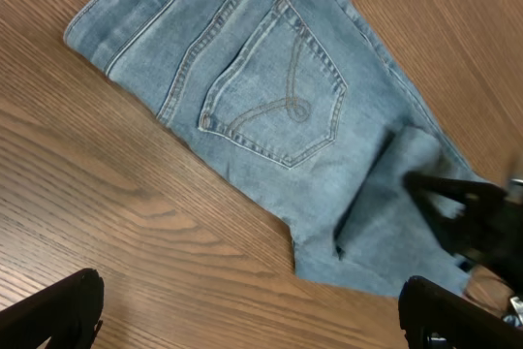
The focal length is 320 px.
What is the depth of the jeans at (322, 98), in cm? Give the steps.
Actual size ≈ 22.4 cm
Edges: (235, 186), (380, 41)
Size in pixels = sqrt((380 - 235)^2 + (186 - 41)^2) = 205 px
Depth = focal length * actual size / size in pixels = 320 * 22.4 / 205 = 35.0 cm
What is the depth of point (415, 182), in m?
0.33
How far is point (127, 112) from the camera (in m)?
0.28
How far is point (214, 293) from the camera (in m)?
0.34
